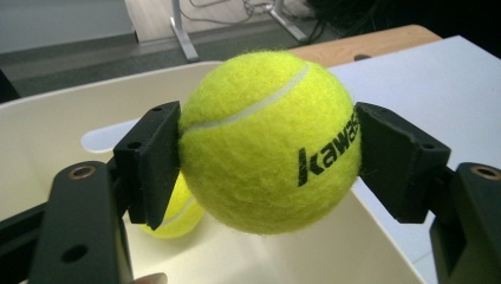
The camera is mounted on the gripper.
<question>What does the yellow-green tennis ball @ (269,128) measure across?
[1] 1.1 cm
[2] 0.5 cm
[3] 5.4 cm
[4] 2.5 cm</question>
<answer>[3] 5.4 cm</answer>
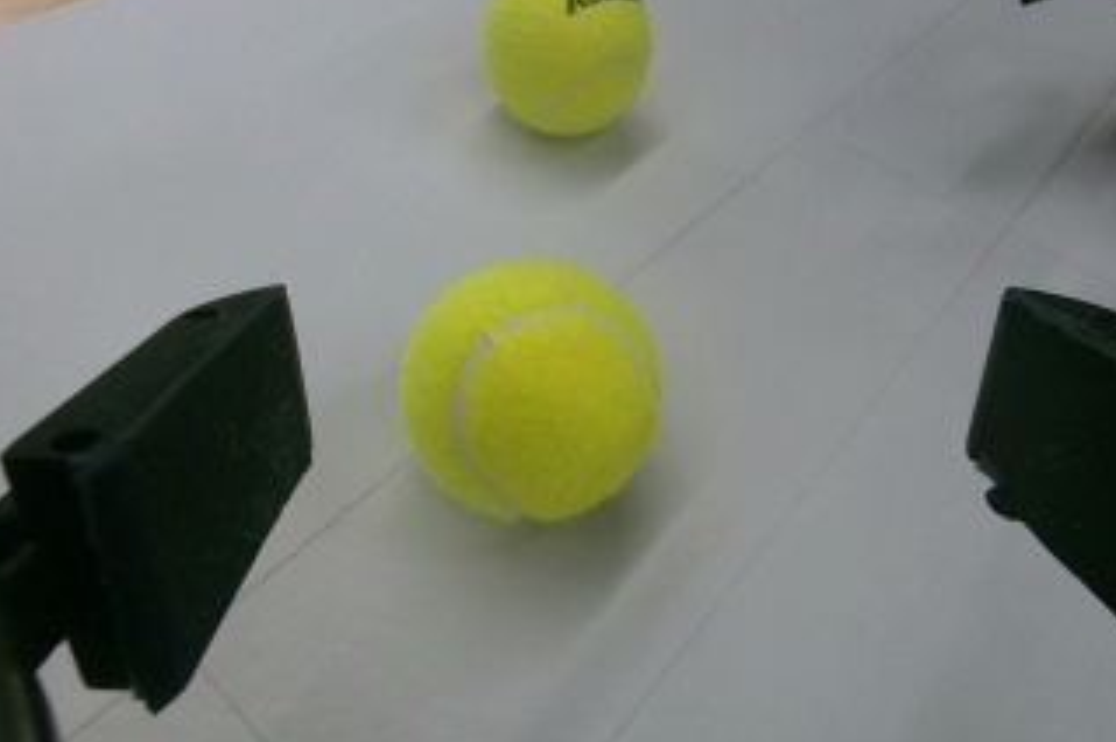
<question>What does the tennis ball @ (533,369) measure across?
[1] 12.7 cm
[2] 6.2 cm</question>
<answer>[2] 6.2 cm</answer>
